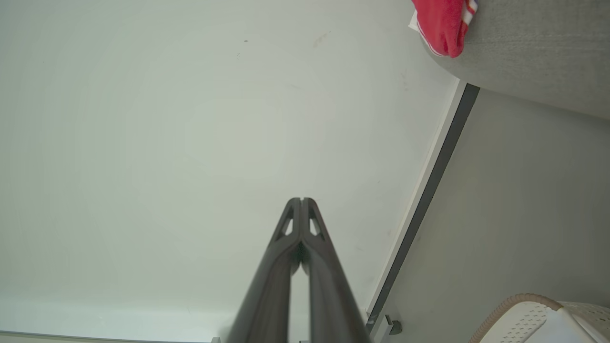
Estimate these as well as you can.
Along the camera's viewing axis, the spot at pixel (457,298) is 0.63m out.
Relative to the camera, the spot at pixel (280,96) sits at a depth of 0.57m.
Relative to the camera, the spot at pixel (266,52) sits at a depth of 0.52m.
